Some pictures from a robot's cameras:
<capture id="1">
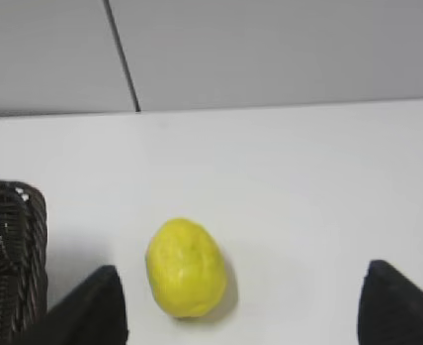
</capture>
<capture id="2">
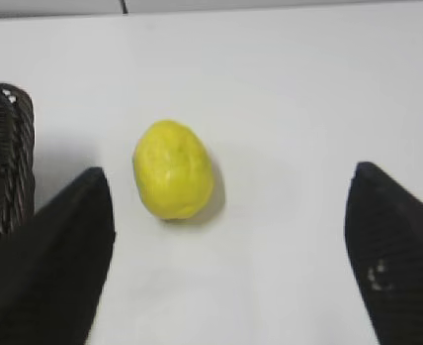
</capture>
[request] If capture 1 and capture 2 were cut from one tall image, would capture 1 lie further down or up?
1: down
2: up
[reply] 2
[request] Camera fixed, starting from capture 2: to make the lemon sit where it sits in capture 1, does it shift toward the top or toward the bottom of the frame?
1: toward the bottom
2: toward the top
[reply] 1
